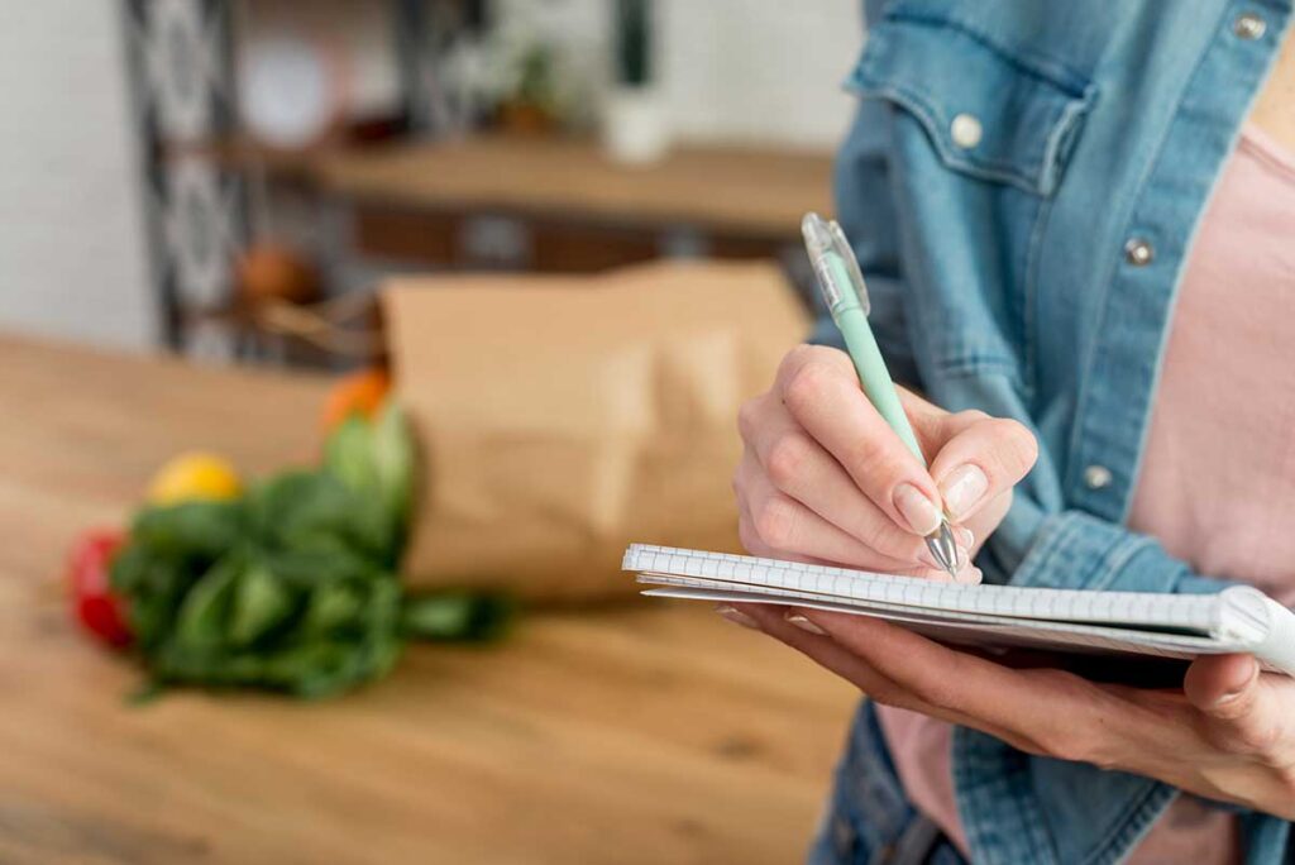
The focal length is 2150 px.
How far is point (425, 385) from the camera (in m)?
1.408
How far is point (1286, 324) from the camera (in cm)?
84.0
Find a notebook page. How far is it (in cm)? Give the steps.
Location: (928, 591)
Endpoints: (624, 564), (1214, 616)
Span in the image = sqrt((1214 - 624)**2 + (616 - 564)**2) = 592 px
True span ~ 19.3 cm
Distance = focal length * true span / span in the image = 2150 * 19.3 / 592 = 70.1 cm
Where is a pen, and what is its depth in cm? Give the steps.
Location: (865, 348)
Endpoints: (811, 214), (956, 577)
Span in the image = sqrt((956 - 811)**2 + (577 - 214)**2) = 391 px
True span ~ 13.9 cm
Distance = focal length * true span / span in the image = 2150 * 13.9 / 391 = 76.4 cm
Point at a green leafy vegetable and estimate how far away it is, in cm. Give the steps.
Location: (291, 578)
Endpoints: (128, 612), (505, 601)
Span in the image = sqrt((505 - 128)**2 + (612 - 601)**2) = 377 px
True span ~ 24.0 cm
Distance = focal length * true span / span in the image = 2150 * 24.0 / 377 = 136.9 cm
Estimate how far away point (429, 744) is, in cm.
128.4
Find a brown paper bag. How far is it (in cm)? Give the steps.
Location: (578, 415)
Endpoints: (419, 500), (803, 314)
Span in the image = sqrt((803 - 419)**2 + (500 - 314)**2) = 427 px
True span ~ 28.2 cm
Distance = focal length * true span / span in the image = 2150 * 28.2 / 427 = 142.0 cm
